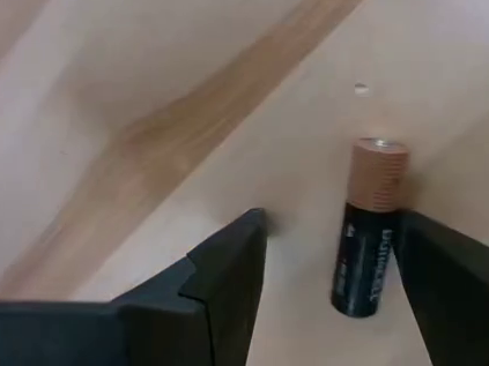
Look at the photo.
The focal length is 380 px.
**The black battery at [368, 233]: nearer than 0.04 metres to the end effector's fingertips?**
Yes.

